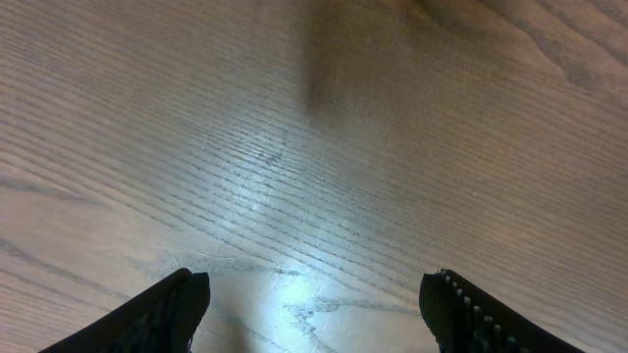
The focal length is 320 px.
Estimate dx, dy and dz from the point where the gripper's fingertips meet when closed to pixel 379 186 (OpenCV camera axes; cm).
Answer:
(4.2, -2.7, 11.3)

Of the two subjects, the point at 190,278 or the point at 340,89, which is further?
the point at 340,89

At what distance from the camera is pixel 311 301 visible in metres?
0.236

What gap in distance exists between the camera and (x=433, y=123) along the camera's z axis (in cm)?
19.5

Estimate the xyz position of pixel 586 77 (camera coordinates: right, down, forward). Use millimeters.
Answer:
(159, -58, 186)

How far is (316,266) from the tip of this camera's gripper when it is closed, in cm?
13.5

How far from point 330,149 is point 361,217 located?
5.1 cm

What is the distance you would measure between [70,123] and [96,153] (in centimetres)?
2.3

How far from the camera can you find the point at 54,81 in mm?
191

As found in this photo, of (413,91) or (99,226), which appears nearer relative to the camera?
(413,91)

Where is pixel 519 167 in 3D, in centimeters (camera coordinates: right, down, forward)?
(13.0, -0.6, 20.3)

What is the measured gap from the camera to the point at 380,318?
9.43 inches

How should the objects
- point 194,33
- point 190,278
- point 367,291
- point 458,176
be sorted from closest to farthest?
point 190,278, point 194,33, point 458,176, point 367,291

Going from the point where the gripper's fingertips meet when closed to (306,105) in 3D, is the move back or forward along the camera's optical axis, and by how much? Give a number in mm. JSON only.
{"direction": "forward", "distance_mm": 98}

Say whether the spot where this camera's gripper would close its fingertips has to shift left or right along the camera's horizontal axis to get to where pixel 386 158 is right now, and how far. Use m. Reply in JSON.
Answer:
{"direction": "right", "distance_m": 0.045}

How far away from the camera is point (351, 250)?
223 mm

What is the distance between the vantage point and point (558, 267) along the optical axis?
224 mm

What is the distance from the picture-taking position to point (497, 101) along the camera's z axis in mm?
191

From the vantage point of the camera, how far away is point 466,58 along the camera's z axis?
18.4 cm

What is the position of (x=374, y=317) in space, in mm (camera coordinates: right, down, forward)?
(43, 106, 239)

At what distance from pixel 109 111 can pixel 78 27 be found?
0.048 metres

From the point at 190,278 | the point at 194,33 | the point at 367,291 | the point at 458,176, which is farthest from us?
the point at 367,291

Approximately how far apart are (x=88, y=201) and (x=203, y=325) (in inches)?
4.82

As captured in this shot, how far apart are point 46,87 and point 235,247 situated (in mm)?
153

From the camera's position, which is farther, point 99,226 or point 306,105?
point 99,226

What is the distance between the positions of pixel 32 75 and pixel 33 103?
0.017 metres

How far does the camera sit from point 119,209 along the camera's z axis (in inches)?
8.49
